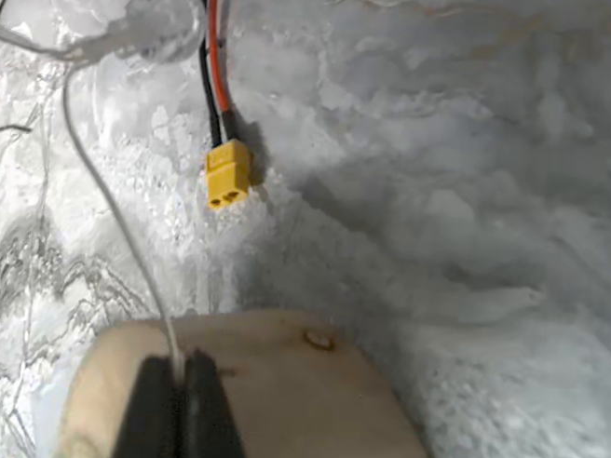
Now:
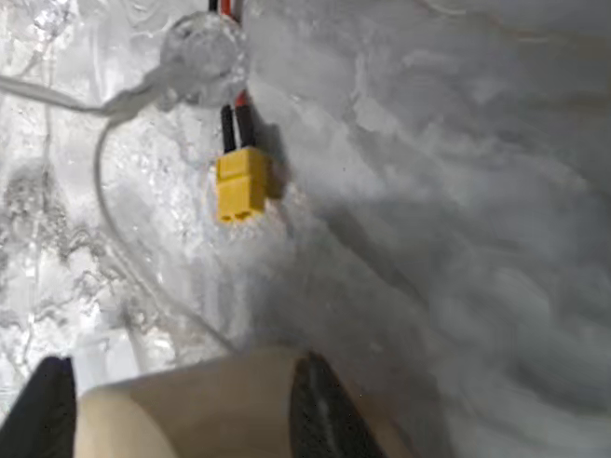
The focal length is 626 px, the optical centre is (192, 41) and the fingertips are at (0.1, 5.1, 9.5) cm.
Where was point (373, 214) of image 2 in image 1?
[337, 176]
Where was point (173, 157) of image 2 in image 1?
[166, 171]
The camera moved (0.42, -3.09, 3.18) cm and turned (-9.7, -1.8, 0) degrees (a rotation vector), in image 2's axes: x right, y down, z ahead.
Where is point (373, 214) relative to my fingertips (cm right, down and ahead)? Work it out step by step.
In image 1: (337, 176)
Lens distortion: small
Corrected for the turn = (337, 176) rotated by (9.7, 1.8, 0) degrees = (355, 69)
Shift in y = 69 - 214 = -145 px
Pixels from centre = 69 - 41 = 28 px
Depth = (focal length * move down - pixels from centre * move ahead) / shift = (626 * (-3.09) - 28 * 3.18) / (-145) = (-1934.34 - 89.04) / (-145) = -2023.38 / (-145) = 14.0 cm
Right of the camera ~ 4.0 cm
Down from the camera ~ 3.6 cm
Offset = (right, down, depth) - fingertips = (4.0, 3.6, 14.0) - (0.1, 5.1, 9.5) = (3.9, -1.5, 4.5) cm
Between the fingers? no
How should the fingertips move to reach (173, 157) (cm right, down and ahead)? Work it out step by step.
In image 1: (166, 171)
Lens distortion: small
Corrected for the turn = (166, 171) rotated by (9.7, 1.8, 0) degrees = (186, 63)
Shift in y = 63 - 157 = -94 px
Pixels from centre = 63 - 41 = 22 px
Depth = (focal length * move down - pixels from centre * move ahead) / shift = (626 * (-3.09) - 22 * 3.18) / (-94) = (-1934.34 - 69.96) / (-94) = -2004.3 / (-94) = 21.3 cm
Right of the camera ~ -0.6 cm
Down from the camera ~ 3.7 cm
Offset = (right, down, depth) - fingertips = (-0.6, 3.7, 21.3) - (0.1, 5.1, 9.5) = (-0.7, -1.4, 11.8) cm
Between the fingers? no
